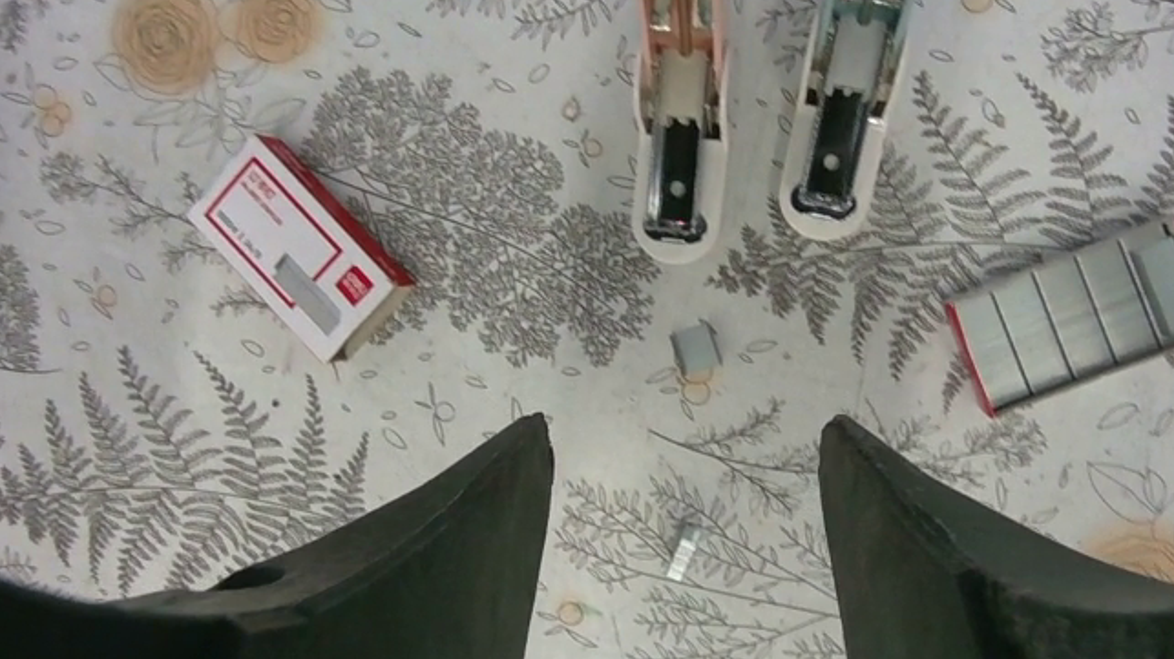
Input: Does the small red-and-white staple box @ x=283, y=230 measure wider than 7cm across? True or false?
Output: False
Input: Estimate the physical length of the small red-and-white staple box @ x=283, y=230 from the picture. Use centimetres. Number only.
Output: 6.9
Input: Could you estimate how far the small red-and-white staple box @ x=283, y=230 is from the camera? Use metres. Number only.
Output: 0.250
